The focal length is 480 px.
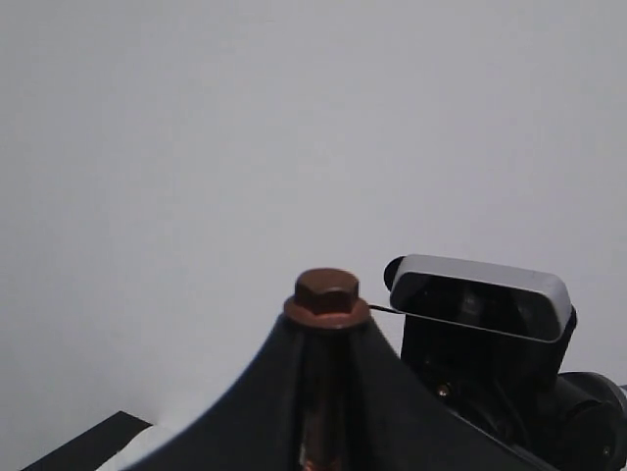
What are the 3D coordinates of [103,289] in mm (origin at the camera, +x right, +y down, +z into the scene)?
(-350, 125, 808)

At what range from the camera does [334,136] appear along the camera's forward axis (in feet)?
2.110

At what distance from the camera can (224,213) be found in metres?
0.713

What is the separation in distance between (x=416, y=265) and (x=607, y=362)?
504 millimetres

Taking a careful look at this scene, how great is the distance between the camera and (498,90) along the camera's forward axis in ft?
1.900

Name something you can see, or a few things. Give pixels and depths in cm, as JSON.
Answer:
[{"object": "rusty bolt", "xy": [327, 298], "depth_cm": 10.8}]

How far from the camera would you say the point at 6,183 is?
809 millimetres

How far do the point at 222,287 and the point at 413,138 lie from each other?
0.362 metres

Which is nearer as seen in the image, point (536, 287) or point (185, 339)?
point (536, 287)

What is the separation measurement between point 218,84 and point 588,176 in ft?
1.582

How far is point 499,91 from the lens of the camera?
0.579 m

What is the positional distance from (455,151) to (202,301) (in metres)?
0.440

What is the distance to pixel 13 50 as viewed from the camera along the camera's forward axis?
753mm

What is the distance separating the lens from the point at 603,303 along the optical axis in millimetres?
592

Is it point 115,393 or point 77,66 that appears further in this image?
point 115,393

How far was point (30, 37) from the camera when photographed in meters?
0.740

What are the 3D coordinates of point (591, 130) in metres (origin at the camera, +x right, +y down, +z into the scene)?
(0.317, -0.096, 0.560)

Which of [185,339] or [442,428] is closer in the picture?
[442,428]
